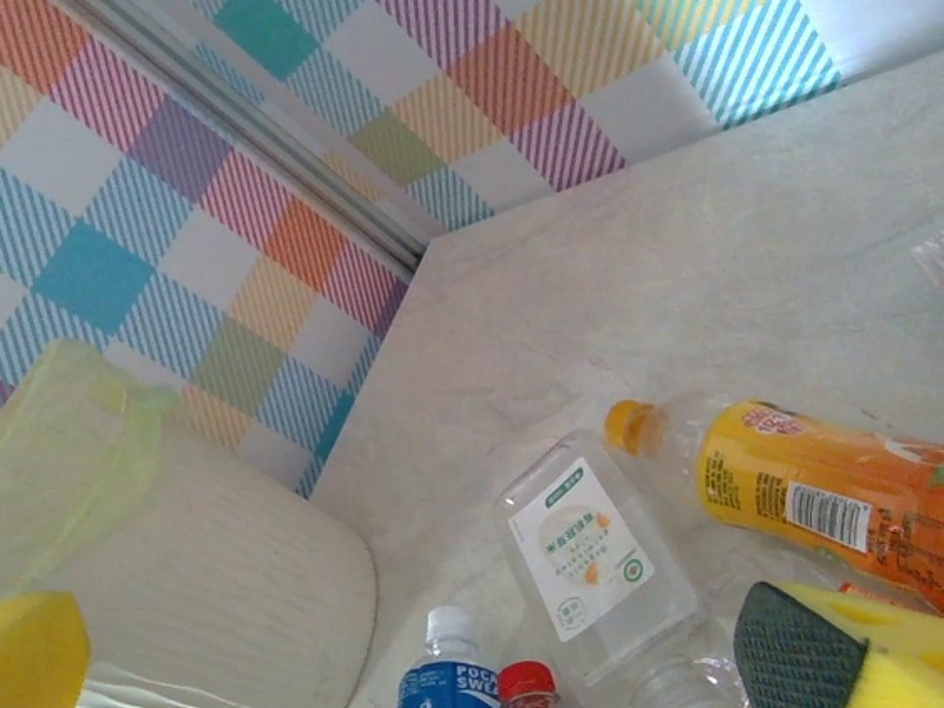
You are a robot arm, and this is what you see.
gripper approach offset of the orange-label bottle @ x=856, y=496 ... 136 millimeters
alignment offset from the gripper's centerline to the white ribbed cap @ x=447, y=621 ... right: 26 millimeters, down: 239 millimeters
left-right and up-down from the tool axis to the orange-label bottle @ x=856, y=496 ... right: 172 millimeters, down: 79 millimeters
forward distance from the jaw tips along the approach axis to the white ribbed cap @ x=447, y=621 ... 224 millimeters
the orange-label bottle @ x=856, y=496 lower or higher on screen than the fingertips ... higher
